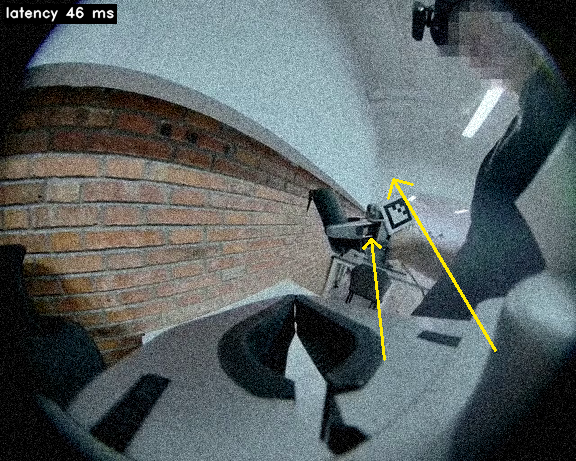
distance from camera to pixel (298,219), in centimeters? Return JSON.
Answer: {"result_cm": 82.8}
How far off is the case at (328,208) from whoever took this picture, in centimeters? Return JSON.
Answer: {"result_cm": 29.0}
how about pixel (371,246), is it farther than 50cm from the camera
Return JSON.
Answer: {"result": false}
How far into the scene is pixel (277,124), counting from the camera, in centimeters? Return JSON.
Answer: {"result_cm": 35.3}
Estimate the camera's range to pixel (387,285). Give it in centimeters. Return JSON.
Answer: {"result_cm": 115.9}
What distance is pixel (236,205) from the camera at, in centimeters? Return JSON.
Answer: {"result_cm": 48.0}
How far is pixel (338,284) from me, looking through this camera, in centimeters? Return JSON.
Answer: {"result_cm": 228.4}
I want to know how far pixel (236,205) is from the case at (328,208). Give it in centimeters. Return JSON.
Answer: {"result_cm": 34.4}
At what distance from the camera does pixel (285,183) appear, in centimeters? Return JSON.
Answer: {"result_cm": 66.0}
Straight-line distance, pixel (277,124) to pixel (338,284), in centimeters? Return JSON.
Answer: {"result_cm": 250.7}
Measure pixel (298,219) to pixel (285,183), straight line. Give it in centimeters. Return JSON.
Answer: {"result_cm": 24.9}
